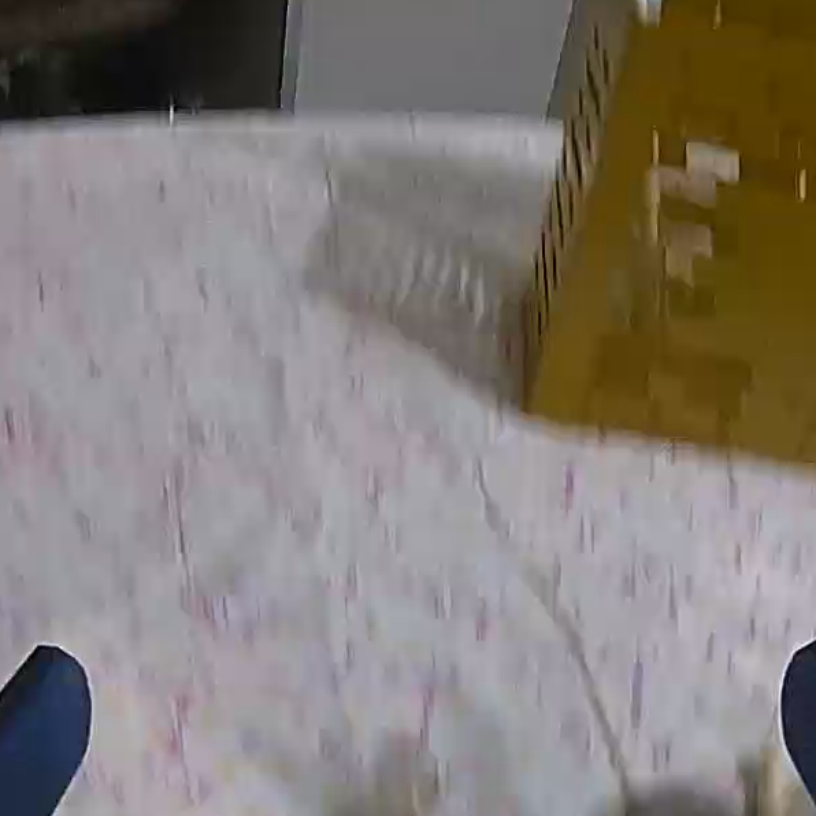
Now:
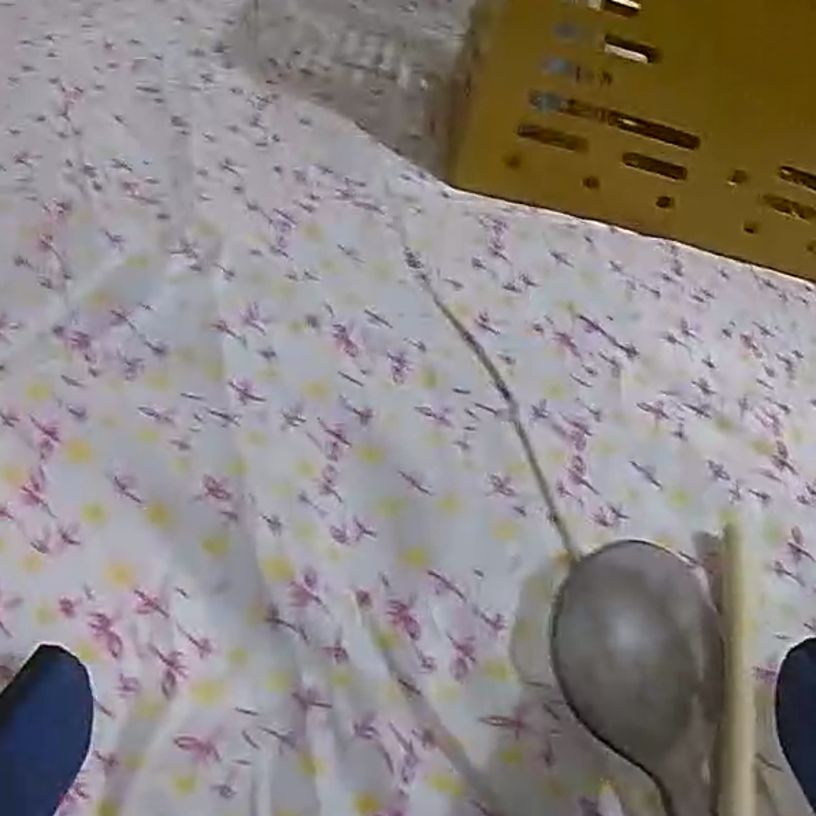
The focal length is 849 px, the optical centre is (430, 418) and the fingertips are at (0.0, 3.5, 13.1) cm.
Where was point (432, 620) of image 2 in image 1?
out of view
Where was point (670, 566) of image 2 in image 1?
[709, 798]
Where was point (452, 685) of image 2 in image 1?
out of view
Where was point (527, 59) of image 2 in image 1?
[592, 308]
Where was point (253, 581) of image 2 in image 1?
out of view
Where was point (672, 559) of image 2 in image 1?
[715, 788]
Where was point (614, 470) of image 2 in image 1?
[667, 704]
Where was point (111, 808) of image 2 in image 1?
out of view
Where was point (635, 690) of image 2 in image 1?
out of view
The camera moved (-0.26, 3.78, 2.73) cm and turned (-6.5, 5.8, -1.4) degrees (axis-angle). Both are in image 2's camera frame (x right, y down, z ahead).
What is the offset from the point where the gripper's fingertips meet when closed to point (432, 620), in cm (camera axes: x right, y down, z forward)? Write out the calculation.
Match in image 1: out of view, so can't triangulate
Depth by eye: about 14.4 cm
Right of the camera = (x - centre x) * depth / focal length = (432 - 430) * 14.4 / 849 = 0.0 cm
Down from the camera = (y - centre y) * depth / focal length = (620 - 418) * 14.4 / 849 = 3.4 cm
From the fingertips = (right, down, depth) - fingertips = (0.0, 3.4, 14.4) - (0.0, 3.5, 13.1) = (0.0, -0.1, 1.3) cm
Between the fingers? maybe
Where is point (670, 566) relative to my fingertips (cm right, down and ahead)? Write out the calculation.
Match in image 1: (709, 798)
Lens distortion: too large to triangulate
Depth by eye: about 15.0 cm
Right of the camera: about 4.4 cm
Down from the camera: about 2.7 cm
From the fingertips = (right, down, depth) - fingertips = (4.4, 2.7, 15.0) - (0.0, 3.5, 13.1) = (4.4, -0.8, 1.9) cm
Between the fingers? no
